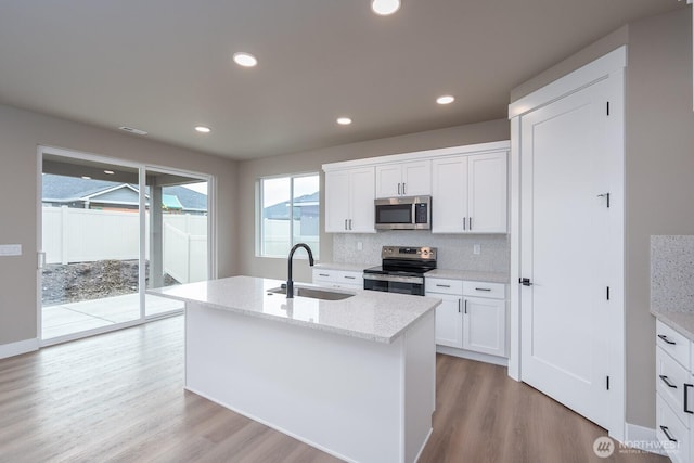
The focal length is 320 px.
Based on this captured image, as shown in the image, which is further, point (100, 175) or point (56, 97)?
point (100, 175)

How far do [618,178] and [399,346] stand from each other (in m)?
1.82

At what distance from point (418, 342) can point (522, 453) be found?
93 centimetres

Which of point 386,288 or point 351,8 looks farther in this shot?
point 386,288

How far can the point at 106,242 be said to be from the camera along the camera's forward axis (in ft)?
14.0

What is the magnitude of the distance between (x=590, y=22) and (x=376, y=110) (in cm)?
187

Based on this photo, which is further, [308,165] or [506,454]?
[308,165]

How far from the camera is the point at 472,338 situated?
3.30m

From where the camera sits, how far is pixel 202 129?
4.08 metres

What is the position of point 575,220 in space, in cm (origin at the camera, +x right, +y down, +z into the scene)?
(172, -8, 238)

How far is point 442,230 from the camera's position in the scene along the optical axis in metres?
3.71

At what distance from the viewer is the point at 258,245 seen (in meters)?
5.85

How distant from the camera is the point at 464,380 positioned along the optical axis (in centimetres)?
292

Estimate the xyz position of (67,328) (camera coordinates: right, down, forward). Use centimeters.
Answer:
(-347, 120, 393)

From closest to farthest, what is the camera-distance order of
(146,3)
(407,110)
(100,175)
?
(146,3), (407,110), (100,175)

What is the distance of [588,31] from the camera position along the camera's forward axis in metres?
2.08

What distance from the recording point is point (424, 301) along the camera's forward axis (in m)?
2.12

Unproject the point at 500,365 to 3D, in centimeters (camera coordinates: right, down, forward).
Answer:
(156, 137, 322)

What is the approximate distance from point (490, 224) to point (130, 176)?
483 centimetres

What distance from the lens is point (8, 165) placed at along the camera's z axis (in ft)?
11.1

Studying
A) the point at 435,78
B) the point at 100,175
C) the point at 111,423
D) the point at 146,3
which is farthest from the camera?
the point at 100,175

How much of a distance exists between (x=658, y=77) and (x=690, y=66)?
14 centimetres

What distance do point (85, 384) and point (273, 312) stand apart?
2.28 metres
